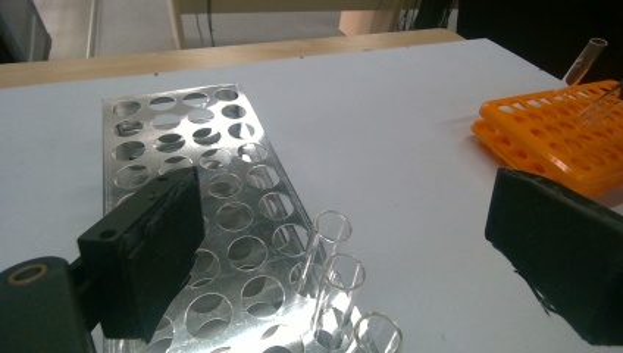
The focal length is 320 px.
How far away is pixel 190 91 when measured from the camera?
0.249 metres

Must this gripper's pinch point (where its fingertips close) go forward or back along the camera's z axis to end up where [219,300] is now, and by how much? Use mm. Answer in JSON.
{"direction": "forward", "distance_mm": 28}

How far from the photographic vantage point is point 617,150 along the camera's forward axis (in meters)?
0.310

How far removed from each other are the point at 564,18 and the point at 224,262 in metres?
1.261

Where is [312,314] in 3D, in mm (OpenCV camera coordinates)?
(0, 60, 140)

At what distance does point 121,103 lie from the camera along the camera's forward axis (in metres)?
0.230

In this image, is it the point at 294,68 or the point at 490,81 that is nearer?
the point at 294,68

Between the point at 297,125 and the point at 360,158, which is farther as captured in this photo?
the point at 297,125

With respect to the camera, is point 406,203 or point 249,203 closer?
point 249,203

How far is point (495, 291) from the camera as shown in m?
0.239

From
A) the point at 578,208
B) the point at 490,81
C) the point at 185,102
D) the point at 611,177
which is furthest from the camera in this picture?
the point at 490,81

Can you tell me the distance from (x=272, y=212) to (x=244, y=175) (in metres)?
0.032

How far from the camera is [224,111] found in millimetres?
238

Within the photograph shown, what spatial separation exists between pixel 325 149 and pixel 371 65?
0.702ft

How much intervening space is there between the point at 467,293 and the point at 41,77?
0.526 m

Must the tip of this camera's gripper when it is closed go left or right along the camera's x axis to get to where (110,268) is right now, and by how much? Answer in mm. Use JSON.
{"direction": "left", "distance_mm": 49}

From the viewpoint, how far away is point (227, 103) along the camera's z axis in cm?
24.2

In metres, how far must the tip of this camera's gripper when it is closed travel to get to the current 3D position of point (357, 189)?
0.190

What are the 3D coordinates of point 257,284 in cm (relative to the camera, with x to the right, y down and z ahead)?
(-2.5, 5.0, 14.7)

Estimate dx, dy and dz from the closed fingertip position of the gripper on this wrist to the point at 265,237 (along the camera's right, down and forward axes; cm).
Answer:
(-3.4, 2.9, 5.3)

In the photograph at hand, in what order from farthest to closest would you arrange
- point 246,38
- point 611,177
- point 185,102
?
point 246,38
point 611,177
point 185,102

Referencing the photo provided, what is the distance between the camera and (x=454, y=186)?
0.315 meters

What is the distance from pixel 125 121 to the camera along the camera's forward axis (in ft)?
0.709

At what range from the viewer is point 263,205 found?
0.586 feet

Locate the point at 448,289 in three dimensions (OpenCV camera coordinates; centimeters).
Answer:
(10.3, 8.4, 23.7)

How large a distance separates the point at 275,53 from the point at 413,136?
0.271 m

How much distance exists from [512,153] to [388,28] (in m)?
1.614
